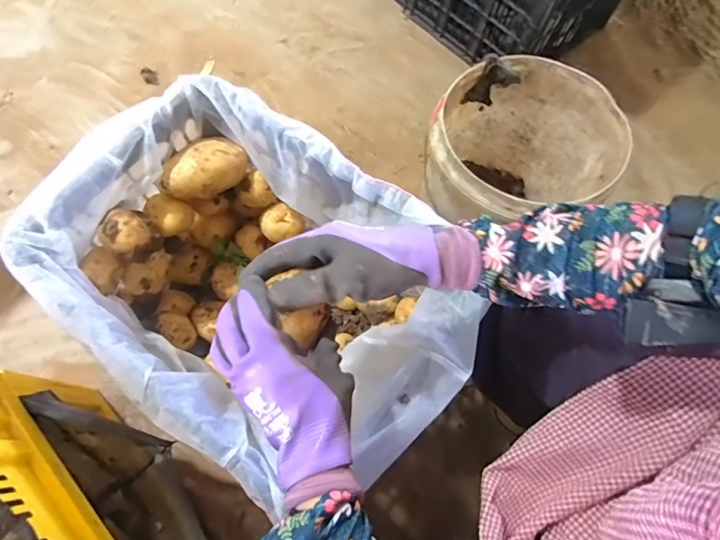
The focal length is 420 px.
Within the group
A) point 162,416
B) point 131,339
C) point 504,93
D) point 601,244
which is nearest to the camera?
point 601,244

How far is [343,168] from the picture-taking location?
1.703ft

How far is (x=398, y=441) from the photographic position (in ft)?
1.276

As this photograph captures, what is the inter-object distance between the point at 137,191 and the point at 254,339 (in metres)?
0.377

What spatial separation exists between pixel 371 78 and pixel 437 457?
2.618ft

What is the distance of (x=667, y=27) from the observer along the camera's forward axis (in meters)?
1.009

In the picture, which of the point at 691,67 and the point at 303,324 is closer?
the point at 303,324

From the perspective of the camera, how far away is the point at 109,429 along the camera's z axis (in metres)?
0.453

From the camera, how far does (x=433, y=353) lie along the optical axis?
1.431 ft

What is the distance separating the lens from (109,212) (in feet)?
1.726

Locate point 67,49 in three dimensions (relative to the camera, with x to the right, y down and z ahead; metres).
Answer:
(-0.687, -0.517, 0.928)

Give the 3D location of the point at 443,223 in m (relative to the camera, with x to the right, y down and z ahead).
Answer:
(0.096, -0.055, 0.507)

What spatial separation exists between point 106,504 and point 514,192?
0.826 m

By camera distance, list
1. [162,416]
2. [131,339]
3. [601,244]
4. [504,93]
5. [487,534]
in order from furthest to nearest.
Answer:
[504,93]
[131,339]
[162,416]
[487,534]
[601,244]

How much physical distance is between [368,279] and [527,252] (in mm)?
114

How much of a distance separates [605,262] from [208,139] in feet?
1.728

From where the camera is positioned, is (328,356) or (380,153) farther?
(380,153)

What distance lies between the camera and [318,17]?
102.3cm

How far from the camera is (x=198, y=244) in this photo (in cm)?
68.7

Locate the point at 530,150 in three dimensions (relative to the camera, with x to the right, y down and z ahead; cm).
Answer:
(30.6, -21.8, 80.3)

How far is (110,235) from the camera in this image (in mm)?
510

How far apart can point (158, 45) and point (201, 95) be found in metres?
0.571
